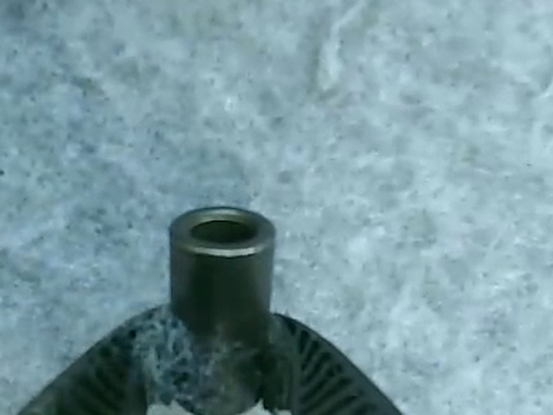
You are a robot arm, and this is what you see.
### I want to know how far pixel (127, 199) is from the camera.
5.3 inches.

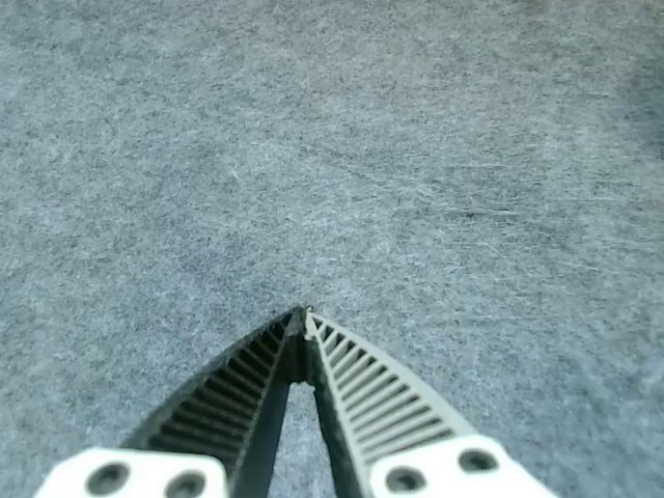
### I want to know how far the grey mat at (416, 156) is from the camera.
8.6 inches.

